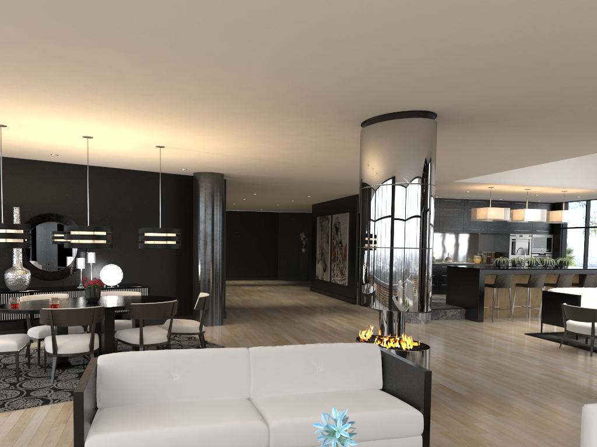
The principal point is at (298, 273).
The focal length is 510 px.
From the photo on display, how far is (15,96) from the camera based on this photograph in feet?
14.5

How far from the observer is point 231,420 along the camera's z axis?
2.89 meters

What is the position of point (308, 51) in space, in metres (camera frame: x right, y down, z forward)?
(0.06, -1.41, 3.27)

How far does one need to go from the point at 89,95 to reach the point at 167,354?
96.3 inches

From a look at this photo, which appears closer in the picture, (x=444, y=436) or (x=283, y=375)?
(x=283, y=375)

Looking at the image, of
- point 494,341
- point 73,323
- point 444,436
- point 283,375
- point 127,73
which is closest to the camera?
point 283,375

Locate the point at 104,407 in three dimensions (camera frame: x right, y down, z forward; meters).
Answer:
(-1.21, 0.84, 3.19)

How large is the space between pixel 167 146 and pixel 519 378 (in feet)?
17.0

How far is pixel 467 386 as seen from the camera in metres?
5.53

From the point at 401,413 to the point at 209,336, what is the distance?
5549 millimetres

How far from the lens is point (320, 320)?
10.1m

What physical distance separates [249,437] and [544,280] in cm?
928

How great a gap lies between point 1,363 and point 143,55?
455 centimetres

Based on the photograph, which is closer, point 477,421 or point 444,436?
point 444,436

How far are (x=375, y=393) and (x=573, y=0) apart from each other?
2.53 m

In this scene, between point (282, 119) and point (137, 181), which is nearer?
point (282, 119)

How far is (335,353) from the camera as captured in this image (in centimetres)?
362

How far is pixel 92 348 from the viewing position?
5557 millimetres

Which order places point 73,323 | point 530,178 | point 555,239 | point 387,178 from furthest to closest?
point 555,239
point 530,178
point 73,323
point 387,178

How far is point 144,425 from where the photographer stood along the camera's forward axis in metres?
2.80

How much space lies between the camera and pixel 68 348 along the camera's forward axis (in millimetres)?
5418

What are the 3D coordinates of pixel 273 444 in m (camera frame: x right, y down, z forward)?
(-0.14, 0.96, 2.89)

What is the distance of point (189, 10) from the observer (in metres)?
2.71
